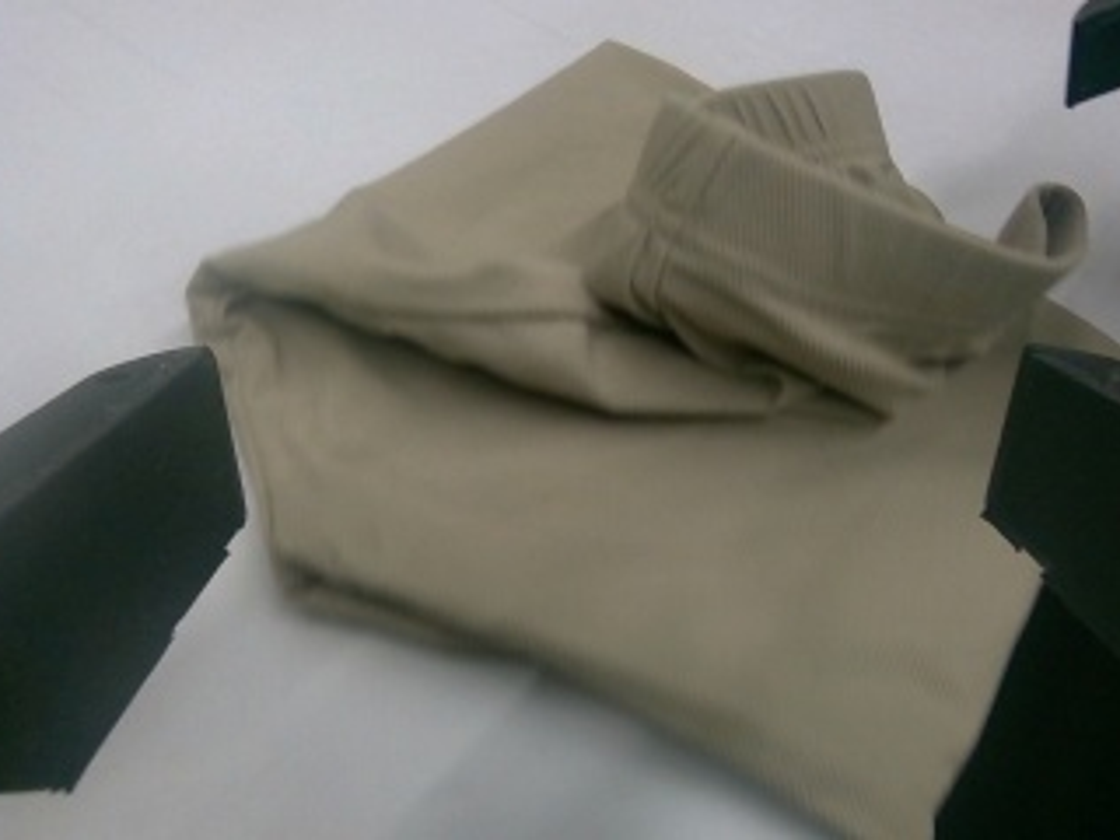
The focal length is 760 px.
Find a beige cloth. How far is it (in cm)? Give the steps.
Pixel: (575, 358)
Edge pixels: (522, 653), (767, 84)
Size in the image = √((767 − 522)² + (653 − 84)²) = 620 px
Actual size ≈ 13.5 cm
Depth = focal length × actual size ÷ size in the image = 760 × 13.5 ÷ 620 = 16.5 cm
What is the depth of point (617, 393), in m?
0.176
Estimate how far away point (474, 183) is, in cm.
22.7
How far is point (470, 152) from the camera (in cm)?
23.6
